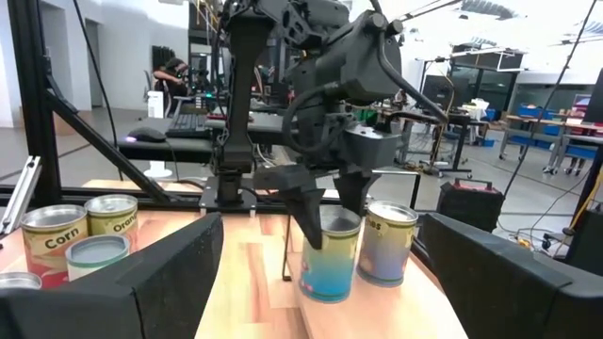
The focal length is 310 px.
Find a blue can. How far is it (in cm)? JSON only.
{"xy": [327, 264], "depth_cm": 35.8}
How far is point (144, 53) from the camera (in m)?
4.898
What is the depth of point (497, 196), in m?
2.530
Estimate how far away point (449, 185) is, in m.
2.591
